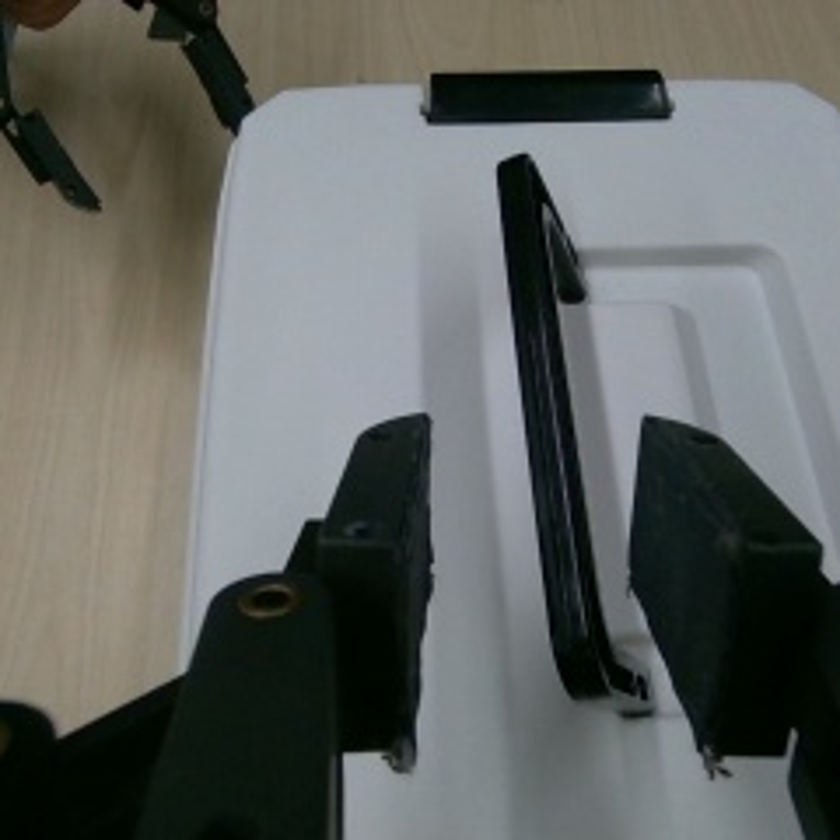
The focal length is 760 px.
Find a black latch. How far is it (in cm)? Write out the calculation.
Position in the image: (547, 96)
Endpoints: (428, 99), (666, 94)
Apparent size = √((666 - 428)² + (99 - 94)²) = 238 px
Physical size ≈ 6.8 cm
Distance from the camera = focal length × physical size / apparent size = 760 × 6.8 / 238 = 21.7 cm
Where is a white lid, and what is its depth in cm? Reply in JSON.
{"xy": [365, 316], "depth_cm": 18.2}
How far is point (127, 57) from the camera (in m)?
0.418
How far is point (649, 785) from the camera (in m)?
0.139
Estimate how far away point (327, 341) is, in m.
0.179
